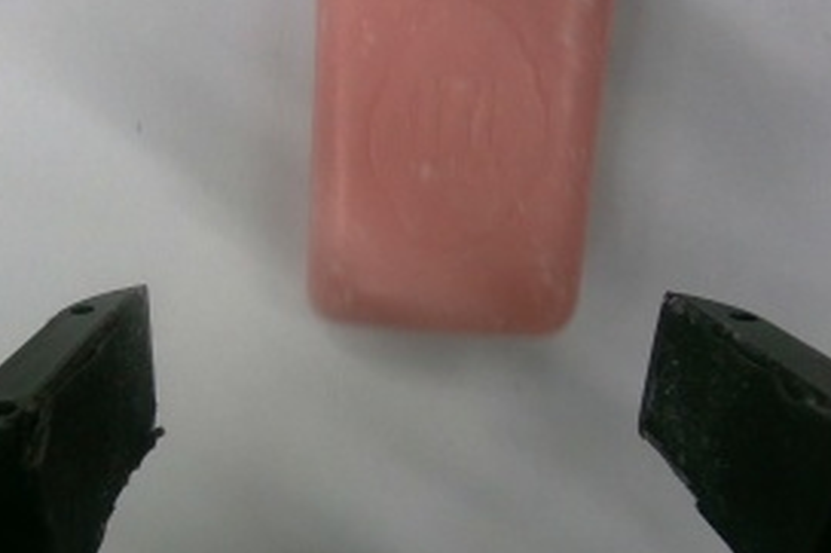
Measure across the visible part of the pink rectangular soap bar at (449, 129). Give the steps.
Physical size ≈ 5.2 cm
Edges: (312, 125), (593, 135)
Apparent size = √((593 - 312)² + (135 - 125)²) = 281 px
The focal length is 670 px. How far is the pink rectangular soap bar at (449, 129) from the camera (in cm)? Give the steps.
Depth = focal length · physical size / apparent size = 670 · 5.2 / 281 = 12.4 cm
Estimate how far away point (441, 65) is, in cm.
11.8
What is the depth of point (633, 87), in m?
0.145
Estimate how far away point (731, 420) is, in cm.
8.1
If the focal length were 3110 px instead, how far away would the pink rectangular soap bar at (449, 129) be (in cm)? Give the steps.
Depth = focal length · physical size / apparent size = 3110 · 5.2 / 281 = 57.6 cm
